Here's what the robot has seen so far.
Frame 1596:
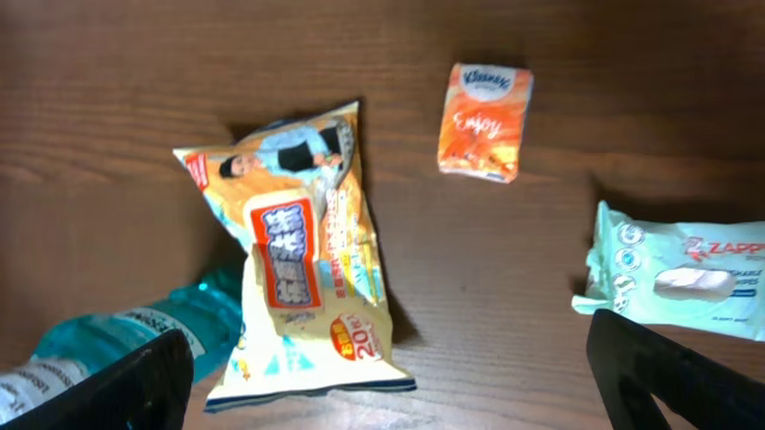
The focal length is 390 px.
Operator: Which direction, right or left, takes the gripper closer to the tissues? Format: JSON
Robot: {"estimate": "right"}
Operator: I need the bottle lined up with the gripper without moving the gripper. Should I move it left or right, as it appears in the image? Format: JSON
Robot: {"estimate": "right"}
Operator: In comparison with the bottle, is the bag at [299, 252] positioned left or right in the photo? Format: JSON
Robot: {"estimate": "right"}
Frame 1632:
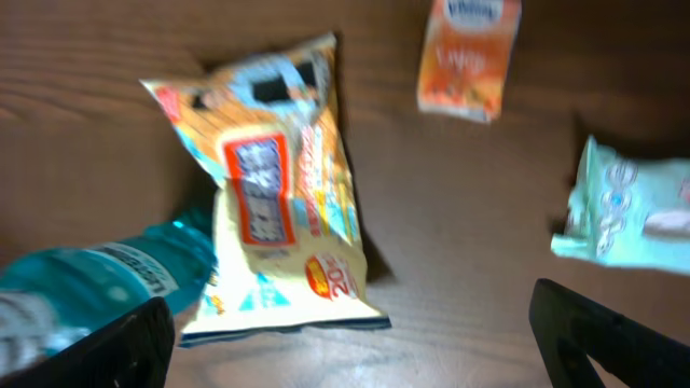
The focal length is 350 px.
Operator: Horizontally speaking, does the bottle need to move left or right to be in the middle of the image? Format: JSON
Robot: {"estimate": "right"}
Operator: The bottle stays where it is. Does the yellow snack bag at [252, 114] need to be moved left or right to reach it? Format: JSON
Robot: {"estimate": "left"}
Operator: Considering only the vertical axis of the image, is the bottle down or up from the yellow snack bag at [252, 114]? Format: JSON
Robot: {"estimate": "down"}
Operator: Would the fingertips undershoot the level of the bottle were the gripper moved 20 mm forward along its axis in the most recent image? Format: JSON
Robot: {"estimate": true}
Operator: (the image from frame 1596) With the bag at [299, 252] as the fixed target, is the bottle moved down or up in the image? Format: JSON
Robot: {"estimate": "up"}
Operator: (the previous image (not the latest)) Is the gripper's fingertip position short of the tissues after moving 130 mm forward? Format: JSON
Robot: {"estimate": true}
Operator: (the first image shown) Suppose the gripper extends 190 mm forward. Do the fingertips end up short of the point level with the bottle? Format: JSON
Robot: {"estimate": false}
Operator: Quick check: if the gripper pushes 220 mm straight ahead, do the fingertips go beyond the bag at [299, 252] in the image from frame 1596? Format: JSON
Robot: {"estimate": true}
